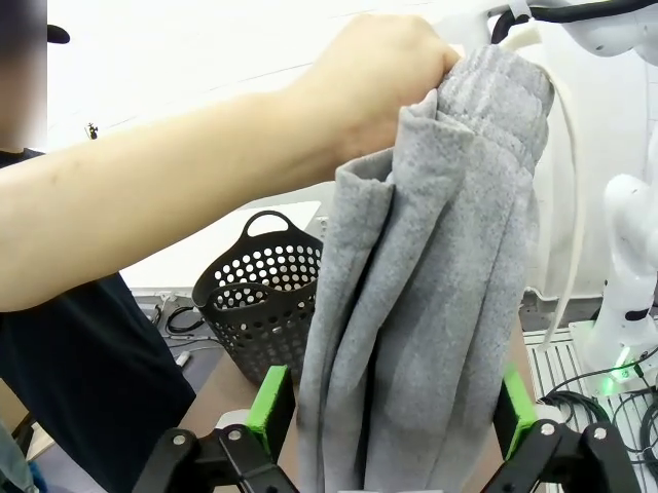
Compute the depth of point <572, 64> in camera coordinates.
1: 2.62 m
2: 1.28 m
2: 1.28 m
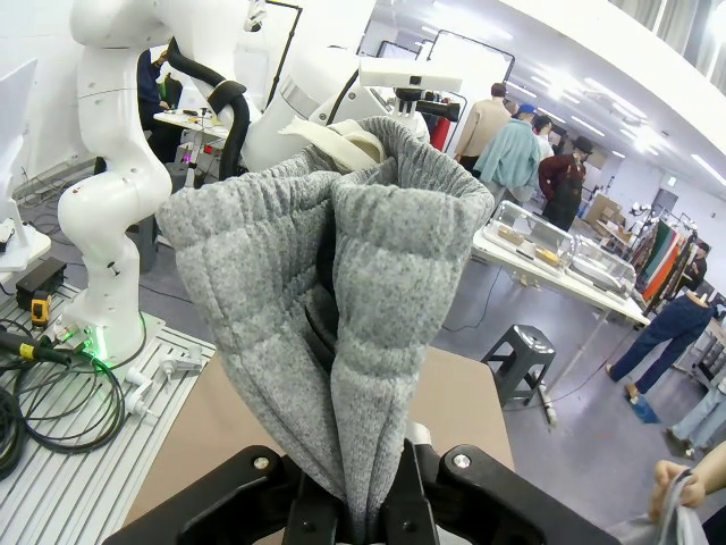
Compute the depth of point <567, 408> in camera coordinates.
1: 2.43 m
2: 1.38 m
1: 2.43 m
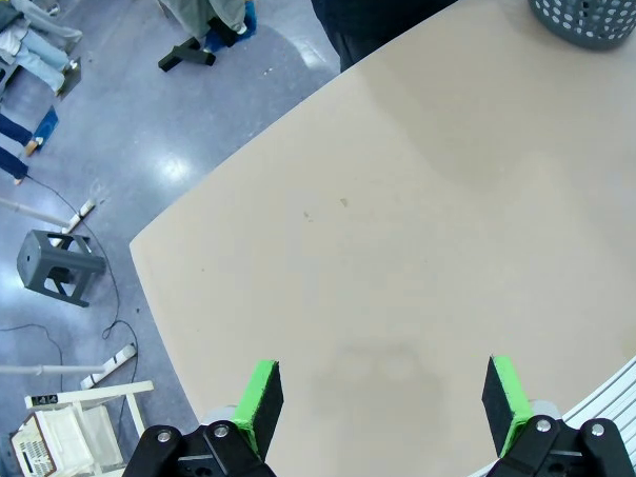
Compute the depth of point <393, 318> in camera coordinates.
1: 0.16 m
2: 0.09 m
3: 0.27 m
4: 0.47 m
4: 0.47 m
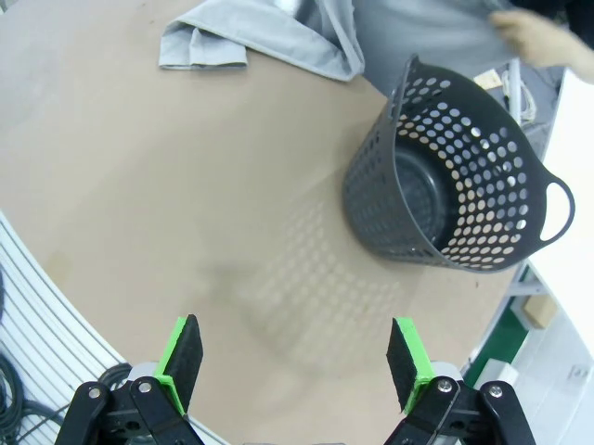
Compute the depth of point <293, 330> in camera coordinates.
1: 0.84 m
2: 1.56 m
3: 0.45 m
3: 0.45 m
